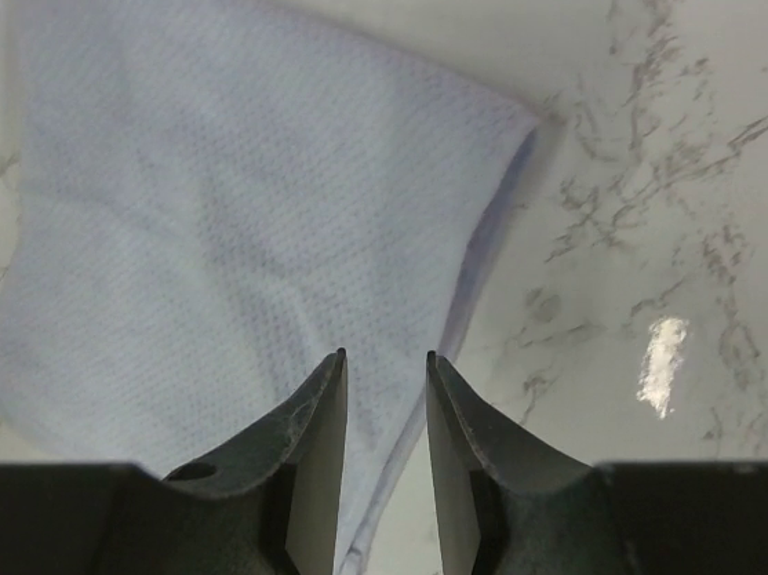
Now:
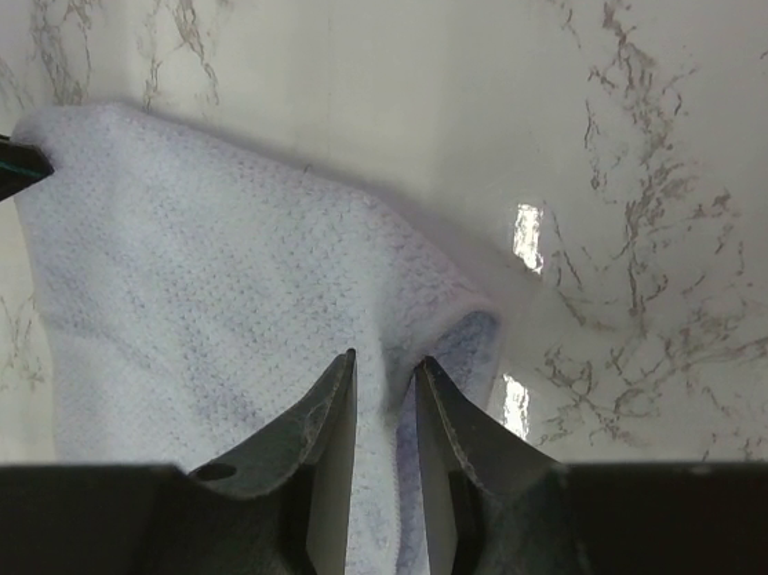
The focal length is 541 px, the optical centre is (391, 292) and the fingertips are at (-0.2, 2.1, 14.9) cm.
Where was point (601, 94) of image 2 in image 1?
out of view
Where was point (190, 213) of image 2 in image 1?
[231, 68]
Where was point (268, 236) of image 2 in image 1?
[314, 90]
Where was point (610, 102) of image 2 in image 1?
out of view
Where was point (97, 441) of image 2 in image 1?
[55, 323]
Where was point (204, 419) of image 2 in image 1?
[214, 271]
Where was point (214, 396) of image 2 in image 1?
[230, 246]
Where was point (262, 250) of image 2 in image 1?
[306, 103]
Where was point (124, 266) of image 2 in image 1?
[136, 126]
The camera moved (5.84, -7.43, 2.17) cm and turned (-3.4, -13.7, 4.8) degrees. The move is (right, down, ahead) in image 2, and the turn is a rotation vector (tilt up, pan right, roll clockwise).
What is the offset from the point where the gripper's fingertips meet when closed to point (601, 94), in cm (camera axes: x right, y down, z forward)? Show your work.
Match in image 1: out of view, so can't triangulate
Depth ≈ 13.0 cm
Right of the camera = (x − centre x) × depth ÷ focal length = (601 − 391) × 13.0 ÷ 541 = 5.0 cm
Down from the camera = (y − centre y) × depth ÷ focal length = (94 − 292) × 13.0 ÷ 541 = -4.8 cm
From the fingertips = (right, down, depth) − fingertips = (5.0, -4.8, 13.0) − (-0.2, 2.1, 14.9) = (5.2, -6.9, -1.9) cm
Between the fingers? no
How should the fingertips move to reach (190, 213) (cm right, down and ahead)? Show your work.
Match in image 1: (231, 68)
Lens distortion: small
With the camera's turn undone = (231, 68) rotated by (3.4, 13.7, -4.8) degrees = (344, 49)
Disparity in y = 49 − 213 = -164 px
Pixels from centre = 49 − 292 = -243 px
Depth = (focal length × move down − pixels from centre × move ahead) ÷ disparity = (541 × (-7.43) − (-243) × 2.17) ÷ (-164) = (-4019.63 − (-527.31)) ÷ (-164) = -3492.32 ÷ (-164) = 21.3 cm
Right of the camera = (x − centre x) × depth ÷ focal length = (190 − 391) × 21.3 ÷ 541 = -7.9 cm
Down from the camera = (y − centre y) × depth ÷ focal length = (213 − 292) × 21.3 ÷ 541 = -3.1 cm
From the fingertips = (right, down, depth) − fingertips = (-7.9, -3.1, 21.3) − (-0.2, 2.1, 14.9) = (-7.7, -5.2, 6.4) cm
Between the fingers? no
